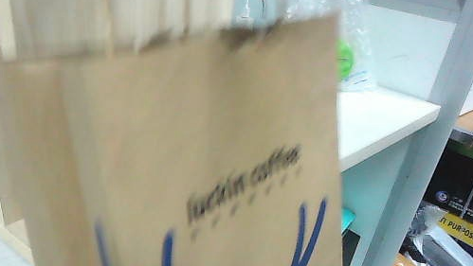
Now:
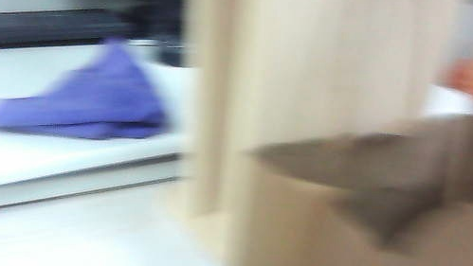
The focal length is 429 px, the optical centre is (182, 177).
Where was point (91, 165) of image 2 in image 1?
out of view
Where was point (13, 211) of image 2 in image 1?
out of view
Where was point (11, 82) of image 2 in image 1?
out of view
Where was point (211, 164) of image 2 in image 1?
[16, 163]
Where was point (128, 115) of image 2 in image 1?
out of view
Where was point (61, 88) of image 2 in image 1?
out of view
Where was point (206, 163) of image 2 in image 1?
[9, 163]
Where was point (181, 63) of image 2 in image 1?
out of view
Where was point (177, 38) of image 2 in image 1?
out of view
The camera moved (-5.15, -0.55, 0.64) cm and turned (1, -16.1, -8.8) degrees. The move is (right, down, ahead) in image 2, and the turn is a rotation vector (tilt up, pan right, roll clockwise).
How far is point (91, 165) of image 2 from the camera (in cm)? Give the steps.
Same point in image 1: out of view, so can't triangulate
Depth by eye ~ 37.2 cm
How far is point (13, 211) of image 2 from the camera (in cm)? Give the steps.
Same point in image 1: out of view, so can't triangulate
Depth by eye ~ 37.3 cm
